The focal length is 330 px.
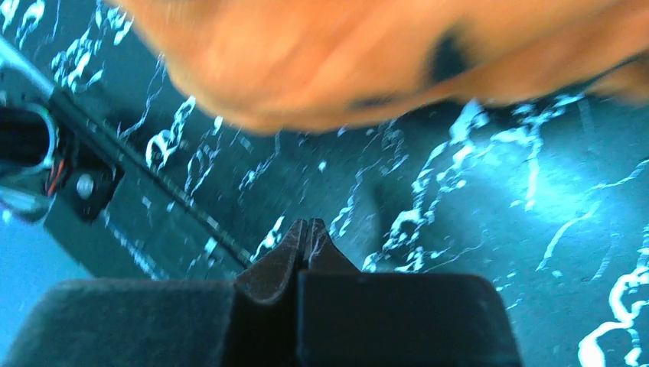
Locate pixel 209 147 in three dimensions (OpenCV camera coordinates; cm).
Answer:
(-9.8, -3.4, 28.1)

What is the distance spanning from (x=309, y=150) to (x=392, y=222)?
0.269ft

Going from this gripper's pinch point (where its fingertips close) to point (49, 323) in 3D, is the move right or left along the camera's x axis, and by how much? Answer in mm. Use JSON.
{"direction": "left", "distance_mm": 18}

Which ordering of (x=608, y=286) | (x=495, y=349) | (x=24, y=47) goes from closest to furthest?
1. (x=495, y=349)
2. (x=608, y=286)
3. (x=24, y=47)

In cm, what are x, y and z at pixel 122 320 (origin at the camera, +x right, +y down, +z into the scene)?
(-1.9, 1.3, 3.1)

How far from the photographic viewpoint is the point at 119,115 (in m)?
0.311

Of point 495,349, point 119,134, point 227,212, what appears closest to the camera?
point 495,349

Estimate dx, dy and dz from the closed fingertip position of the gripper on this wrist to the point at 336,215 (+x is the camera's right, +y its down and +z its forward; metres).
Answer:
(0.016, 0.004, 0.099)

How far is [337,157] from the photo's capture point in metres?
0.247

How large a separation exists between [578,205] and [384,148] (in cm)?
12.4

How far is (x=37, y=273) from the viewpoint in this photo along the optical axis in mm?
350

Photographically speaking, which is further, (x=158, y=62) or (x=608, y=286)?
(x=158, y=62)

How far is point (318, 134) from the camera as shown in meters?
0.251

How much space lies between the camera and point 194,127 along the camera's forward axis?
0.937 feet

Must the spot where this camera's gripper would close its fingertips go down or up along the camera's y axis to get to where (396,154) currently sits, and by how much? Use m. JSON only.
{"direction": "up", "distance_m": 0.041}

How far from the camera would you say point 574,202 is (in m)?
0.202

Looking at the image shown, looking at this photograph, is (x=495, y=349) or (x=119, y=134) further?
(x=119, y=134)

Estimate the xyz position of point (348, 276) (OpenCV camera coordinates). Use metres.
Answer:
(0.002, 0.009, 0.035)

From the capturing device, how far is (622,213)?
0.194 metres

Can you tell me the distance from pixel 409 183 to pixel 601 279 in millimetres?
128

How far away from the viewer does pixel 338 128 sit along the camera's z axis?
0.241 meters

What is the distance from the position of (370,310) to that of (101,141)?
0.367 m

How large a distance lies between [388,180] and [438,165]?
3.6 centimetres

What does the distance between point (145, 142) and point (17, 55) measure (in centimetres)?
20.0

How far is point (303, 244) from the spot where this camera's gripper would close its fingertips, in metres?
0.040

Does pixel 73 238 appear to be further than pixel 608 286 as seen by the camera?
Yes

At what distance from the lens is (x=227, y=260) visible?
279 mm
